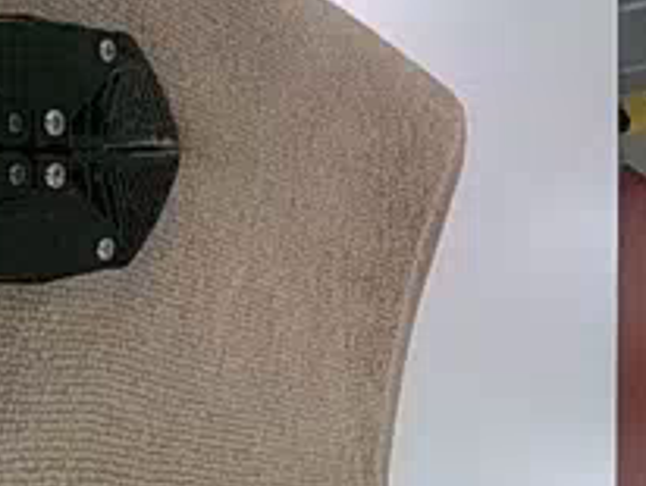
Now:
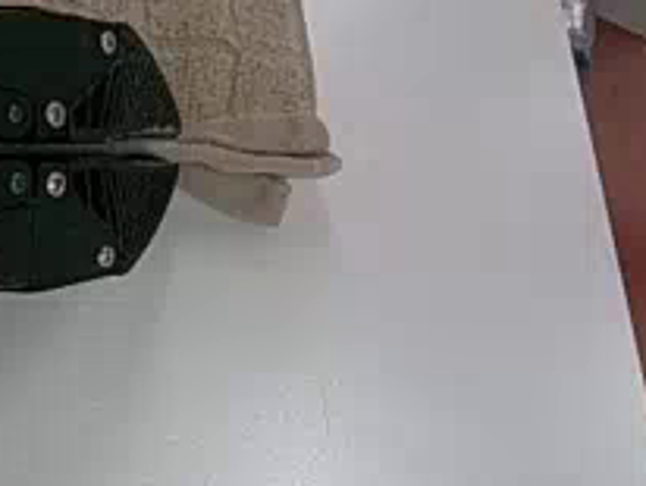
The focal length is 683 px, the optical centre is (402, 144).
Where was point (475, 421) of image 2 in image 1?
out of view
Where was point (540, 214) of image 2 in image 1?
out of view
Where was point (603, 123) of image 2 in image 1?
hidden
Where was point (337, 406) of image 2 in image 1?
out of view
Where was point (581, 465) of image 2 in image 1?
out of view
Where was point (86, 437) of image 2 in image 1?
out of view
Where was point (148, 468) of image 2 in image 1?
out of view
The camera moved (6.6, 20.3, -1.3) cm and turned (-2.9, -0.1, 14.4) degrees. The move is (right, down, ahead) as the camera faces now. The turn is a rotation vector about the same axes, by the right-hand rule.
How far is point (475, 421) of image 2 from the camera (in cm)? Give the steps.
Same point in image 1: out of view, so can't triangulate
Depth ≈ 27.9 cm
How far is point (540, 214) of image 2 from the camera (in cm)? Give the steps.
Same point in image 1: out of view, so can't triangulate
Depth ≈ 35.5 cm
